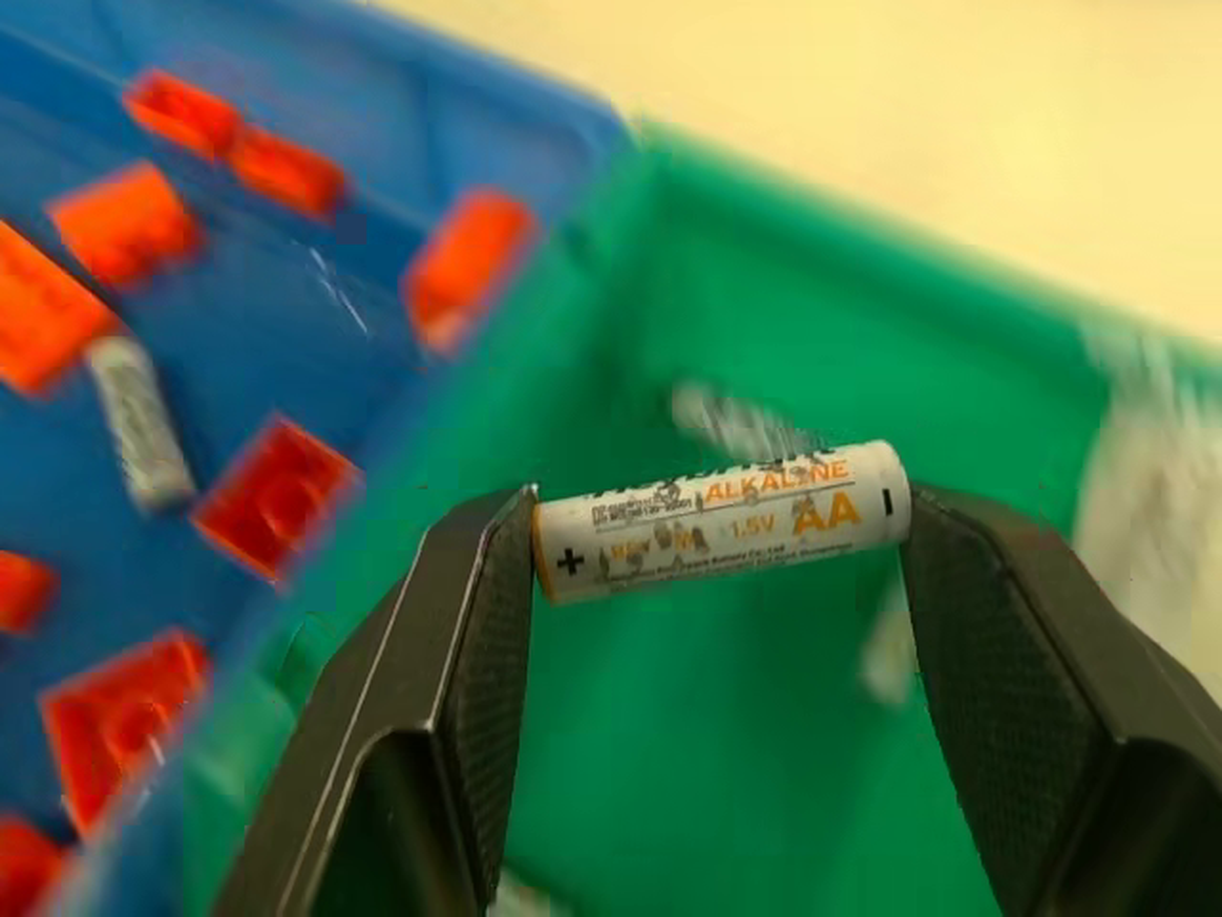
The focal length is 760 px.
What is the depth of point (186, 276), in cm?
21.2
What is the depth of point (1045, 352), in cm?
14.0
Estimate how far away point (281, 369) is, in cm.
20.2
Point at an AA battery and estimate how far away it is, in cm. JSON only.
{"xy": [720, 522], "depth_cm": 9.3}
